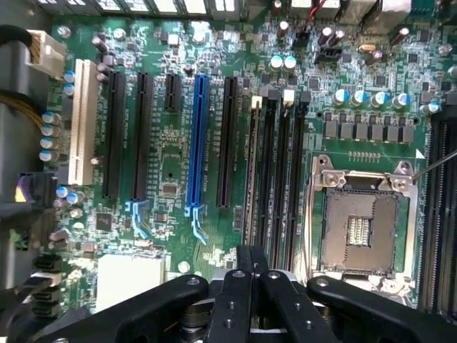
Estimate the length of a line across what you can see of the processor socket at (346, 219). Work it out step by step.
Real size ≈ 7.8 cm
Edge pixels: (304, 217), (415, 224)
Size in the image = sqrt((415 - 304)^2 + (224 - 217)^2) = 111 px
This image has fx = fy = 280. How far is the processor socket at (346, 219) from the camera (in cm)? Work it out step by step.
Distance = focal length * real size / size in the image = 280 * 7.8 / 111 = 19.7 cm
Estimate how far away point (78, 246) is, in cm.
20.6
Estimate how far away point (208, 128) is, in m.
0.201
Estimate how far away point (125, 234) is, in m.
0.206
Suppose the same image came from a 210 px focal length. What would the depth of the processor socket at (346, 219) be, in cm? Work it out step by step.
Distance = focal length * real size / size in the image = 210 * 7.8 / 111 = 14.8 cm
